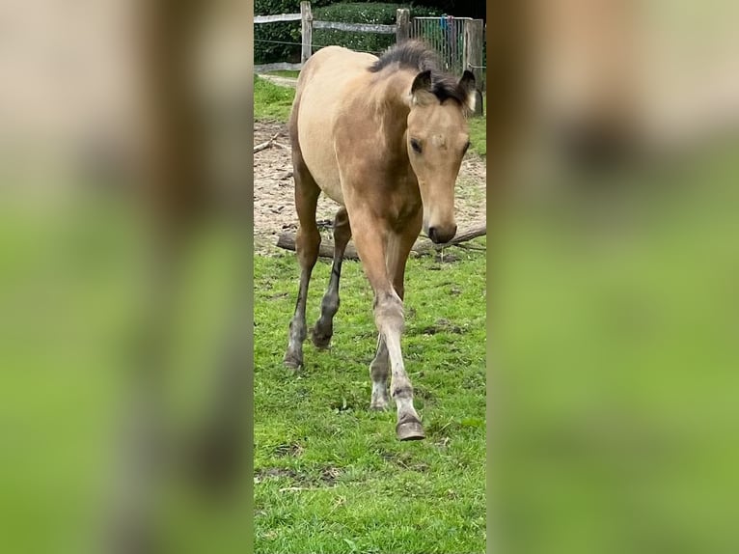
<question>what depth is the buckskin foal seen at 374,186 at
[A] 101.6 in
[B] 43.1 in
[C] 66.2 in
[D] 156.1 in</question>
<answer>[D] 156.1 in</answer>
